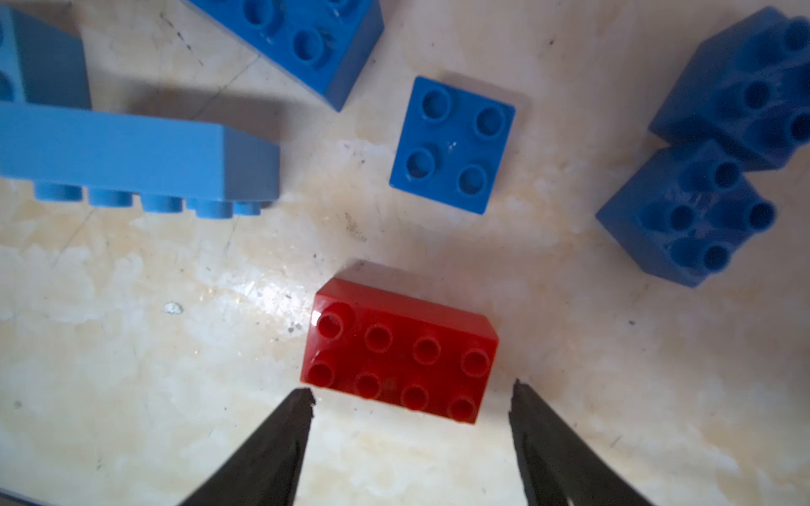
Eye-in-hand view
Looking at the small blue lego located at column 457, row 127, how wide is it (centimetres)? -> 3.1 centimetres
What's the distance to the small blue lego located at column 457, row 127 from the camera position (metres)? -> 0.086 metres
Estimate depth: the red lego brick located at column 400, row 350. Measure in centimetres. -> 9.2 centimetres
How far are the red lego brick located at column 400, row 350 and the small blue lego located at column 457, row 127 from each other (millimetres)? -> 68 millimetres
